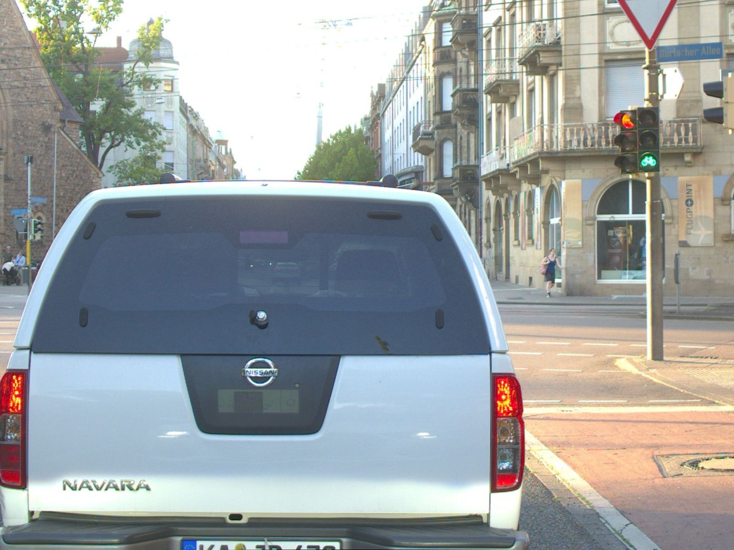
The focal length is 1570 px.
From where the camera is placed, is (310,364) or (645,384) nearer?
(310,364)

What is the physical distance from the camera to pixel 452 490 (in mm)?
5053

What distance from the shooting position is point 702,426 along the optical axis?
42.1 ft

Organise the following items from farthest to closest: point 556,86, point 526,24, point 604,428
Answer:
point 526,24 > point 556,86 > point 604,428

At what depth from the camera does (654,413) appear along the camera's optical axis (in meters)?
13.8

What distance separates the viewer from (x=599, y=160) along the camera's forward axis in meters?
51.1

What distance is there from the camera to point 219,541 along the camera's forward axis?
5038mm

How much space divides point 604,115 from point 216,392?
155 ft

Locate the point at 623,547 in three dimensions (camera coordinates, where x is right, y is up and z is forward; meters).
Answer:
(1.34, -1.41, 8.21)

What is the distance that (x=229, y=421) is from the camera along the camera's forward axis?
5035 mm

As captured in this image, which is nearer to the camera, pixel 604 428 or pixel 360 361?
pixel 360 361

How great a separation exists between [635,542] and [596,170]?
43529 mm

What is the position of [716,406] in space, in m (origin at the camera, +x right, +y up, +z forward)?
(3.14, -1.17, 14.15)

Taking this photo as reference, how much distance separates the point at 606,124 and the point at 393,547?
4691 cm

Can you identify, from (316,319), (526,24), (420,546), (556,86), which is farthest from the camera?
(526,24)

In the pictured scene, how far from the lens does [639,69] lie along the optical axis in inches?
2002

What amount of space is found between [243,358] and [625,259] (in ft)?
155

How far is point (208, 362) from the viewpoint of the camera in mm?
4982

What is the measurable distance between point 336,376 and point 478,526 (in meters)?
0.66

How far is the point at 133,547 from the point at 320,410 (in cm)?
74

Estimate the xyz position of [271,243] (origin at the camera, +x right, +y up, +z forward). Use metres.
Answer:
(-0.32, 0.10, 5.20)

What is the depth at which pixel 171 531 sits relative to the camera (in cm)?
507

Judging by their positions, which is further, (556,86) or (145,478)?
(556,86)
